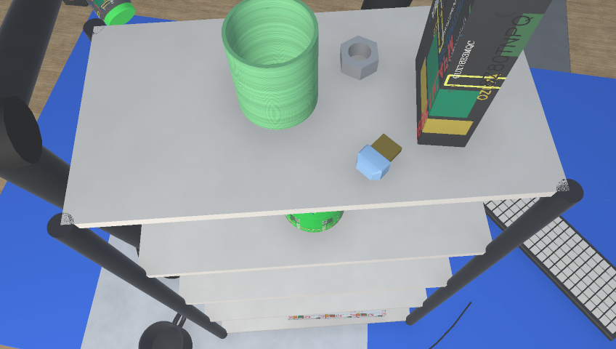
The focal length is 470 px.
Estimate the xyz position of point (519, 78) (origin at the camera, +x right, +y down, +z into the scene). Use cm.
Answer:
(18.8, -8.6, 41.8)

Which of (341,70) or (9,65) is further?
(9,65)

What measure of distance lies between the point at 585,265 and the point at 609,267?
0.169 feet

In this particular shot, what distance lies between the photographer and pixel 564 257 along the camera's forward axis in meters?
1.04

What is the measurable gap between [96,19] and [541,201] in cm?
44.2

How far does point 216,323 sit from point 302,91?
2.138ft

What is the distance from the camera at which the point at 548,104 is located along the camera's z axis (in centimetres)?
123.4

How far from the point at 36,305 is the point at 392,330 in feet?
2.56

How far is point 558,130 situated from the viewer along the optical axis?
1.20m

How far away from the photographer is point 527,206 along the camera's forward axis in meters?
1.10

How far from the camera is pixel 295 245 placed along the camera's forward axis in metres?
0.53

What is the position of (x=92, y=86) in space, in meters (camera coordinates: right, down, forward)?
(-0.193, -0.079, 0.421)

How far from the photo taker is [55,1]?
1.942 feet

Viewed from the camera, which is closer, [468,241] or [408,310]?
[468,241]

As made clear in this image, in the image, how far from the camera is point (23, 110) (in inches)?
17.53

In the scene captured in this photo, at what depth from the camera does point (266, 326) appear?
995mm

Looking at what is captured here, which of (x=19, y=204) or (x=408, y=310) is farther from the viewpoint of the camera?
(x=19, y=204)
